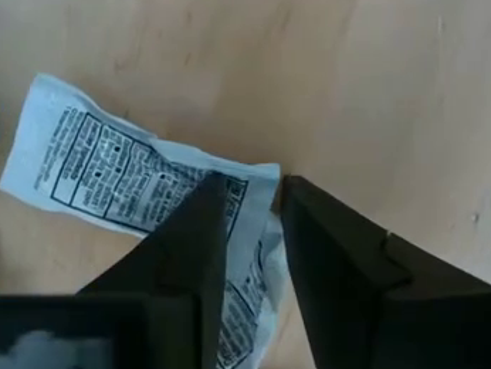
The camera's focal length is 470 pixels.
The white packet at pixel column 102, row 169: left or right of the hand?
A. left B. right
A
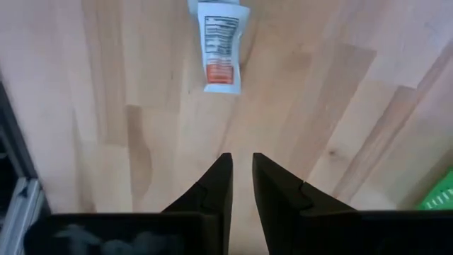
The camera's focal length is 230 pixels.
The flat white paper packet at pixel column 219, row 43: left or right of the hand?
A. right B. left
B
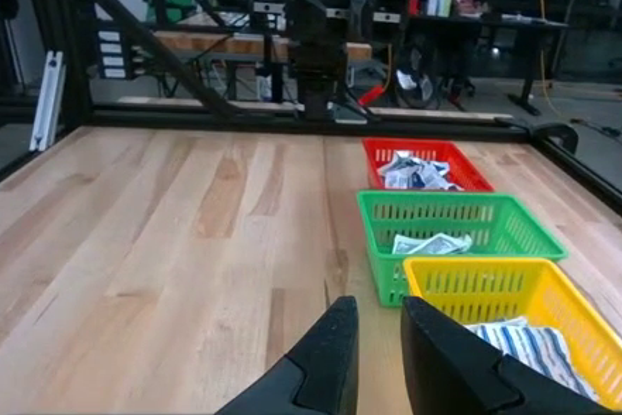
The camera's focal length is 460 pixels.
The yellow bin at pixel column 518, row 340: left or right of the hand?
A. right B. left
A
